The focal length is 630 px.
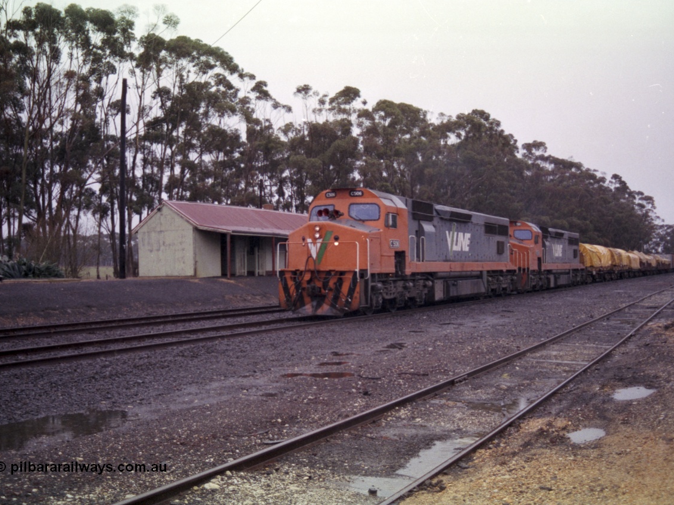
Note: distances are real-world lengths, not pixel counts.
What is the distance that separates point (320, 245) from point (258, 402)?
8.32 meters

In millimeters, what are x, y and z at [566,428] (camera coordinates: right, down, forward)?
(2304, 1769, 6257)

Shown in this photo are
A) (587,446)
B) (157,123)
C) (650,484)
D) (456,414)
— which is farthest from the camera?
(157,123)

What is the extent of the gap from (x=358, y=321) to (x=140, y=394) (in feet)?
27.1

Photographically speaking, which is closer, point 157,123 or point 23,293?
point 23,293

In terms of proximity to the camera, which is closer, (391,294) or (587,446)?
(587,446)

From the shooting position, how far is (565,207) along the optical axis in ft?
234

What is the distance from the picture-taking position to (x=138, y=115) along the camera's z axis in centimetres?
4521

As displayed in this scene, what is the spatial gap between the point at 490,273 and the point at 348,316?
365 inches

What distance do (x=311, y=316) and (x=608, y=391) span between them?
1035cm

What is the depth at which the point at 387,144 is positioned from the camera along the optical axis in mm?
49766

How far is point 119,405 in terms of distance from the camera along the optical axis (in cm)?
716

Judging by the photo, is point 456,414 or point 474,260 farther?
point 474,260

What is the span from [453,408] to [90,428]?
12.7 feet

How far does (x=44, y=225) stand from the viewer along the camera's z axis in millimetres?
30444

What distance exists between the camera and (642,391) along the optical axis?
26.0 ft

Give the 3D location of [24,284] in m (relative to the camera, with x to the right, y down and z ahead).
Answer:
(-10.61, 1.07, 21.42)

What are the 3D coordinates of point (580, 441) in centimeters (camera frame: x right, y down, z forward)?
(228, 177, 583)

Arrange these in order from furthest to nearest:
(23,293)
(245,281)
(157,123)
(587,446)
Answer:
(157,123) > (245,281) > (23,293) > (587,446)

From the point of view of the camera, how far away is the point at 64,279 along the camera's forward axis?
2390 centimetres

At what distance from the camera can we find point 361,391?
7841 millimetres

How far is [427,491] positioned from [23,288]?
18.8 meters

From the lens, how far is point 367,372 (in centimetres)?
911
